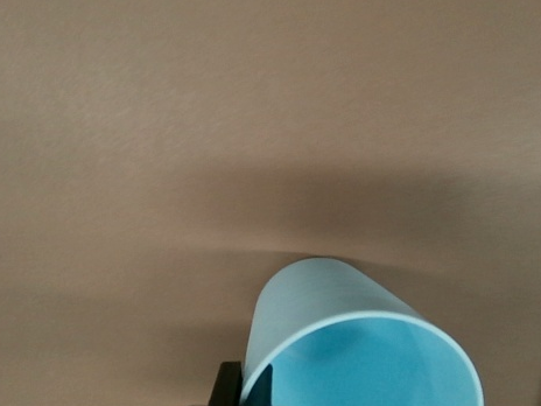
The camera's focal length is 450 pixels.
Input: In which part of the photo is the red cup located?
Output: The cup is light blue, at the bottom.
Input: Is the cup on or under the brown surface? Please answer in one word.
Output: On
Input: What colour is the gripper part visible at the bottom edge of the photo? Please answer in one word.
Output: Black
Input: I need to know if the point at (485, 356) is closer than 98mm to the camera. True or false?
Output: false
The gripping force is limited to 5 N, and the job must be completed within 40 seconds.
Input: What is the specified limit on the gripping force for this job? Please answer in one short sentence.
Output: The gripping force is limited to 5 N.
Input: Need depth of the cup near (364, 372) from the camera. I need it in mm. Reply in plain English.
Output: Measured from the camera, the cup near (364, 372) is 201mm away.
